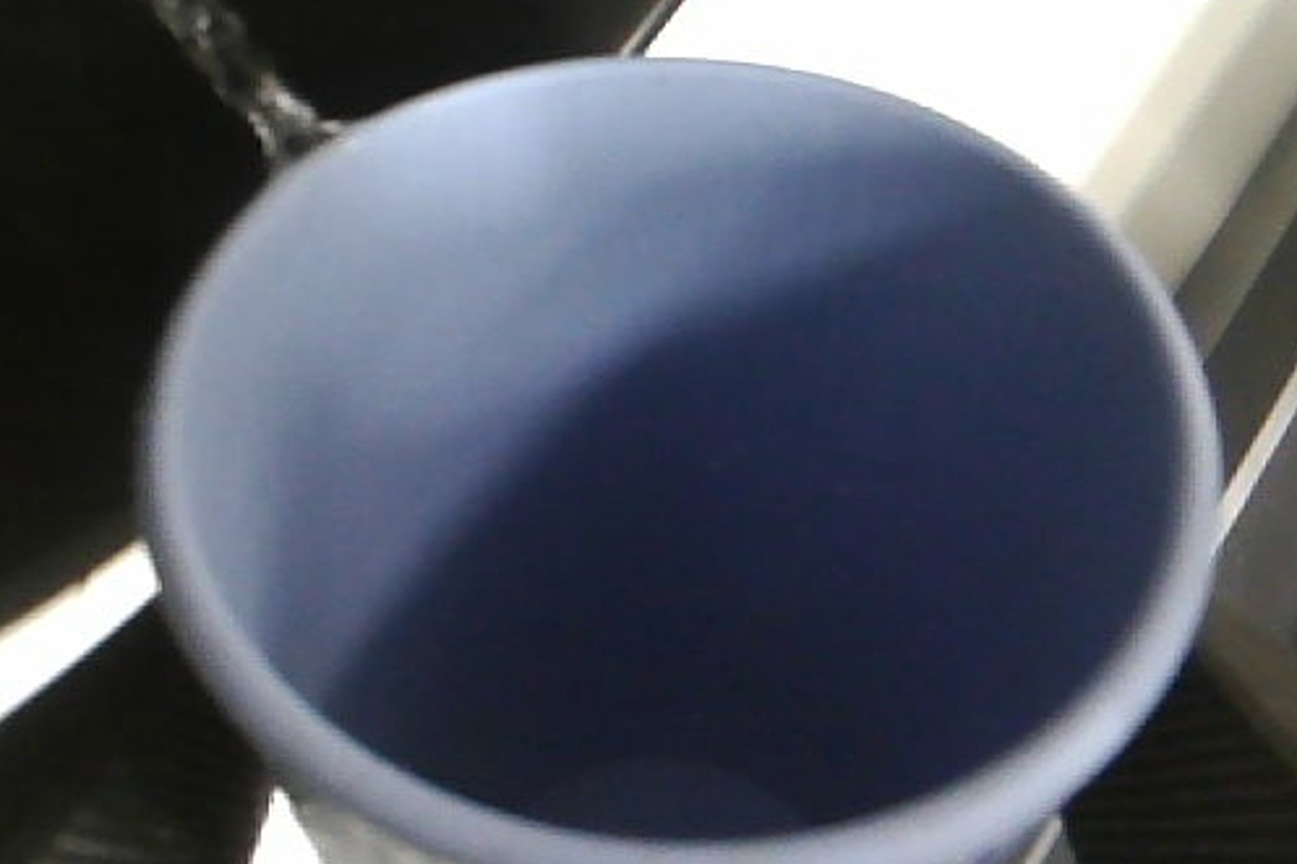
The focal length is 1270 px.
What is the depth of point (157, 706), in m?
0.085
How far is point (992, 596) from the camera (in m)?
0.131
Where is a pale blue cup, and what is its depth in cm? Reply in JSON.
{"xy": [692, 481], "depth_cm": 16.2}
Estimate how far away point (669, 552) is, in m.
0.167
